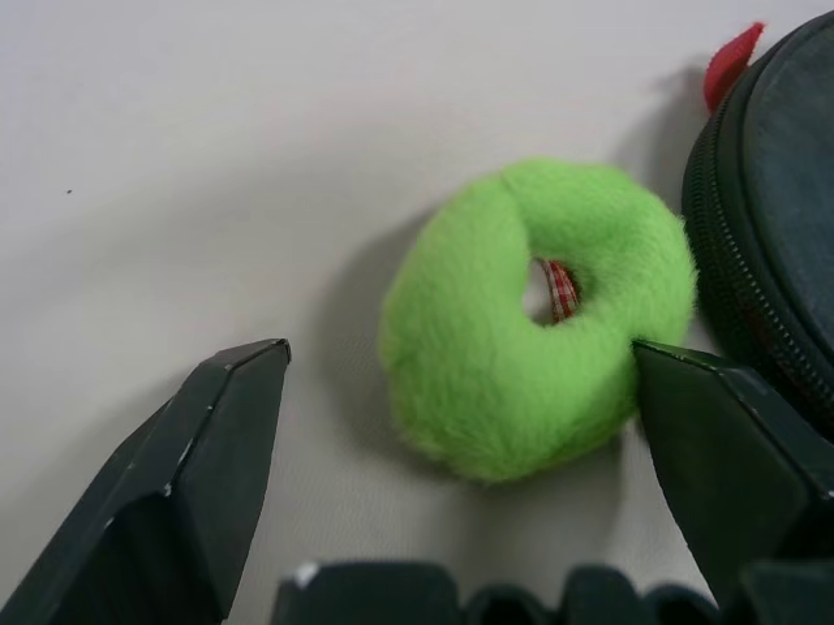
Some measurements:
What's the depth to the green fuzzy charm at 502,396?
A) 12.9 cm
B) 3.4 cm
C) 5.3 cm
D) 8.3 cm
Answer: D) 8.3 cm
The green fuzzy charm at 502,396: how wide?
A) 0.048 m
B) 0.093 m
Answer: A) 0.048 m
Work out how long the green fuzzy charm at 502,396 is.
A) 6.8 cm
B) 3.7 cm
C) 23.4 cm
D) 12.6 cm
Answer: A) 6.8 cm
